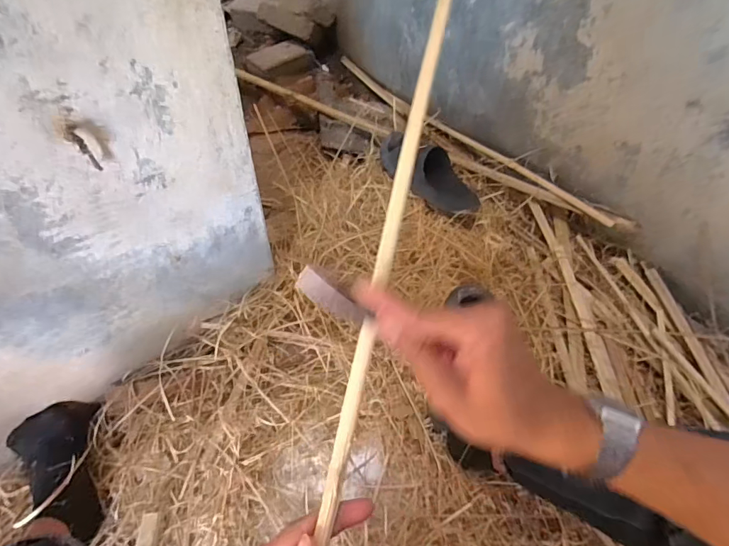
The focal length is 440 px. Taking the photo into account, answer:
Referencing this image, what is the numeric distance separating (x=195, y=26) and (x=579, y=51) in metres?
0.75

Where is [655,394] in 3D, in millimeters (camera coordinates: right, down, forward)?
(539, 224, 827)

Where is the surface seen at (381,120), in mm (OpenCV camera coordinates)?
(46, -432, 1226)

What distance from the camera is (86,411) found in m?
0.76

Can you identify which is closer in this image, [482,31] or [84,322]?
[84,322]

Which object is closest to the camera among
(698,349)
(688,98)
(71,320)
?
(71,320)

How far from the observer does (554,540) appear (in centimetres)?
71.3

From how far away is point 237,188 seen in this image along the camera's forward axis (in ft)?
2.09

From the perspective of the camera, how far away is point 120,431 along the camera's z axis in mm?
737

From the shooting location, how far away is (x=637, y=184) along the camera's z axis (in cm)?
91.7

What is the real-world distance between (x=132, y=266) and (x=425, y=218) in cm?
59.1

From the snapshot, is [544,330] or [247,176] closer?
[247,176]

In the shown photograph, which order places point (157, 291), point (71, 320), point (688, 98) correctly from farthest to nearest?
point (688, 98)
point (157, 291)
point (71, 320)

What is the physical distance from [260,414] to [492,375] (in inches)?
24.34

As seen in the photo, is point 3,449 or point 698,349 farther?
point 698,349

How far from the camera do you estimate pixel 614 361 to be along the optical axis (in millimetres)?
845

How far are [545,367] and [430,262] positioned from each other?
29.7 cm

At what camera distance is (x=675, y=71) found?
758mm

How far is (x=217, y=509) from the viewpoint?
2.330 ft

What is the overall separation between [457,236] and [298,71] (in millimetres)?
832

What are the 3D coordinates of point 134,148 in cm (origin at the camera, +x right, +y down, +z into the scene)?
(-26.5, -14.4, 49.8)

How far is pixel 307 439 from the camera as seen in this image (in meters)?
0.80

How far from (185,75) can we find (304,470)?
64.3 cm
